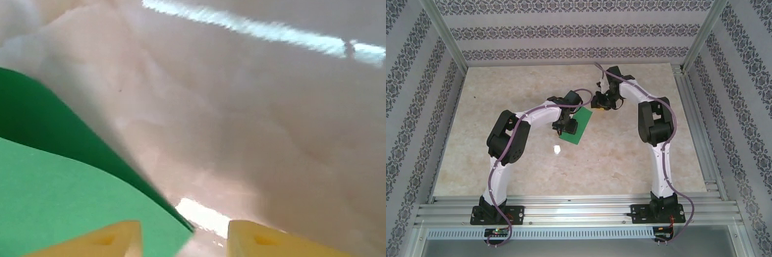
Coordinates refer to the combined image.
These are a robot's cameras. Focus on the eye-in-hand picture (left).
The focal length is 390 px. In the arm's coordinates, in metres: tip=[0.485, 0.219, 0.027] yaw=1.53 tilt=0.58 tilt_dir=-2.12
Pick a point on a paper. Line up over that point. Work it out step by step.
Paper: at (16, 196)
Going straight down, the gripper lands at: (214, 210)
Offset right in the picture ≈ -0.066 m
Offset up in the picture ≈ -0.005 m (measured in the arm's xy plane; from this camera angle, the point appears above the landing spot)
Picture right, in the arm's axes = (cos(yaw), sin(yaw)) = (cos(1.53), sin(1.53)) = (0.041, 0.999)
Picture up, in the arm's axes = (-sin(yaw), cos(yaw)) = (-0.999, 0.041)
Move = offset right * picture right + offset up * picture up = -0.066 * (0.041, 0.999) + (-0.005) * (-0.999, 0.041) = (0.002, -0.066) m
New position = tip + move = (0.485, 0.219) + (0.002, -0.066) = (0.487, 0.153) m
Distance to move = sqrt(0.002^2 + (-0.066)^2) = 0.066 m
Lined up before the move (within 0.02 m)? 0.066 >= 0.02, so no
